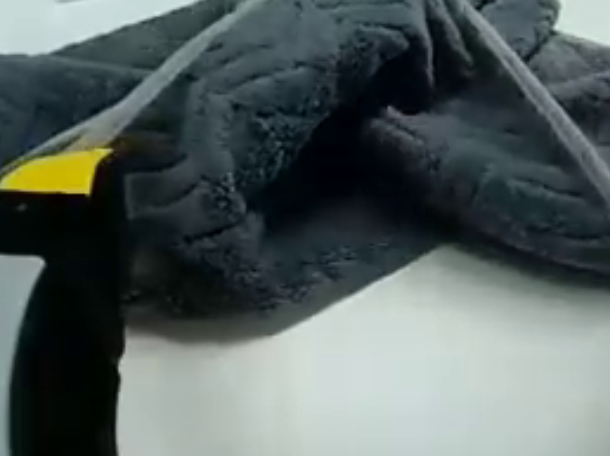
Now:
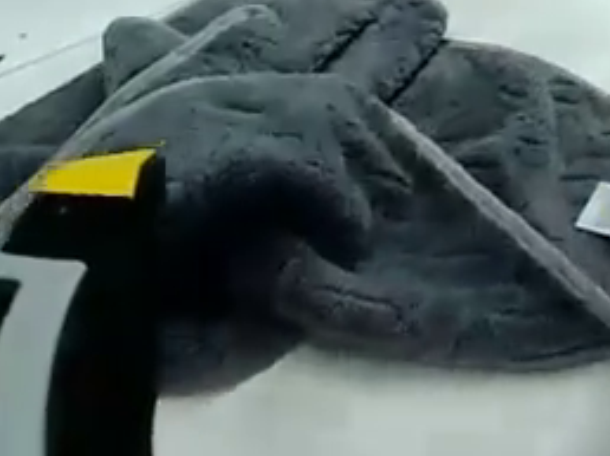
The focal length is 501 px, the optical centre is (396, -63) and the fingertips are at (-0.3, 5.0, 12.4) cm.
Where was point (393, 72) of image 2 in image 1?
[511, 49]
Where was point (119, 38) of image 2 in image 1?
out of view
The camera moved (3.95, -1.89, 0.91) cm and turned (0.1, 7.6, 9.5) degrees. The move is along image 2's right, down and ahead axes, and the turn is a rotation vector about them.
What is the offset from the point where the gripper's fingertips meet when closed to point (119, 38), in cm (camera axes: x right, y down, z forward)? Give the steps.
In image 1: out of view, so can't triangulate
Estimated depth ≈ 24.1 cm
Right of the camera ≈ -15.3 cm
Down from the camera ≈ 5.6 cm
Offset = (right, down, depth) - fingertips = (-15.3, 5.6, 24.1) - (-0.3, 5.0, 12.4) = (-15.0, 0.6, 11.7) cm
Would the fingertips close on that exact spot? no
